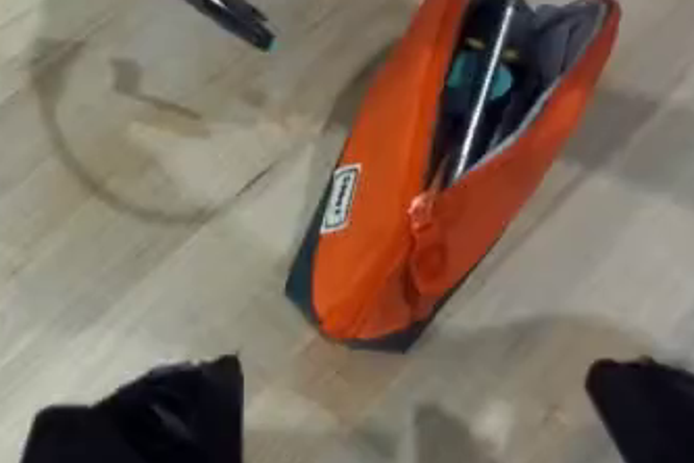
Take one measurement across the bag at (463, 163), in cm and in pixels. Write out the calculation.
Physical size ≈ 10.0 cm
Edge pixels: (363, 101), (524, 201)
Size in the image = √((524 - 363)² + (201 - 101)²) = 190 px
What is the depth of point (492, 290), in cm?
43.4
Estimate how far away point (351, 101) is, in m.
0.460
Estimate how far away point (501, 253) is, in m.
0.440
